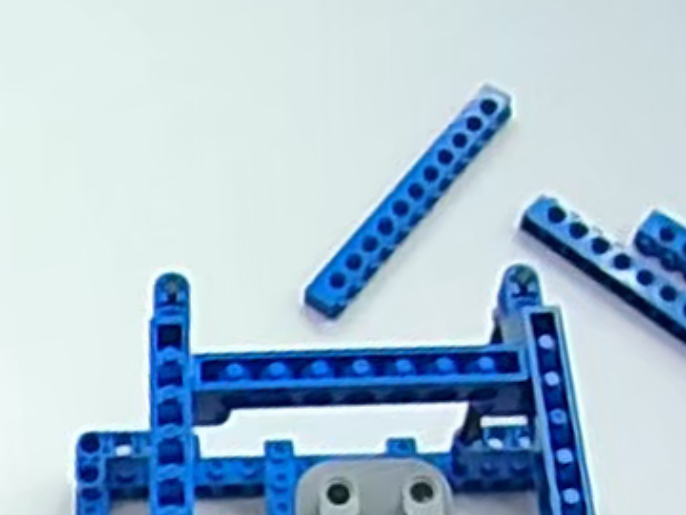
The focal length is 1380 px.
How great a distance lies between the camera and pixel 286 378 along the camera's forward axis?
0.263 metres

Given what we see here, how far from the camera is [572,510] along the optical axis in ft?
0.826

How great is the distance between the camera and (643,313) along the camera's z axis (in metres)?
0.407

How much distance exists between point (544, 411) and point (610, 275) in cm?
15.6

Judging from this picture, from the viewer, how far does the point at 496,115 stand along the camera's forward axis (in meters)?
0.432

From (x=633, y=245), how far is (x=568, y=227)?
0.020m

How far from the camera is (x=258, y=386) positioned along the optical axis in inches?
10.34

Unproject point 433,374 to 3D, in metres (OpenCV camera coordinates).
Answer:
(0.017, 0.023, 0.265)

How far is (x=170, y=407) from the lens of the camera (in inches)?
10.10

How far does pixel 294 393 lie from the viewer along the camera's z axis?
0.265m

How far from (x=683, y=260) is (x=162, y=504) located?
0.219 meters

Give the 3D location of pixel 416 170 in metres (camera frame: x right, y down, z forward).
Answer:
(0.022, -0.026, 0.419)

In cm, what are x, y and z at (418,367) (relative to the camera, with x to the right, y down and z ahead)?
(1.4, 2.1, 26.6)

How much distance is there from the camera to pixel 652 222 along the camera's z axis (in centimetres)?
41.9

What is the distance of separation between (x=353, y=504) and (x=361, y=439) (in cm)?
10.1

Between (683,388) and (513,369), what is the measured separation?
151 mm

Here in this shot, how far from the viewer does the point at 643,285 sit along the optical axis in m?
0.406
